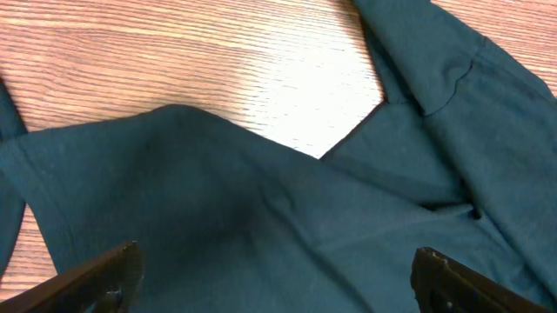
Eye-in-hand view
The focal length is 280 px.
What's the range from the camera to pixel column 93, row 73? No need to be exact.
Approximately 22 cm.
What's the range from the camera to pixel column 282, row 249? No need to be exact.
Approximately 25 cm.
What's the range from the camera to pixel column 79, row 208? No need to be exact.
Approximately 23 cm.
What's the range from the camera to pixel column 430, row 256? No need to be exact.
Approximately 9 cm.
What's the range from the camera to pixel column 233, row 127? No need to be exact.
Approximately 24 cm.
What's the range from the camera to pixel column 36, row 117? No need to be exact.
Approximately 22 cm.
